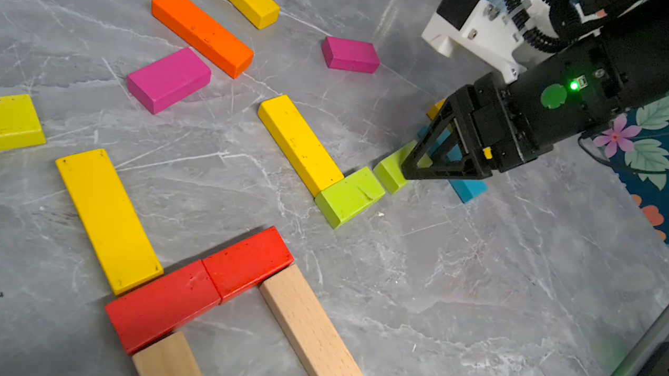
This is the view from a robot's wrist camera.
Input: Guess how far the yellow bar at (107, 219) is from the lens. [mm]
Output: 221
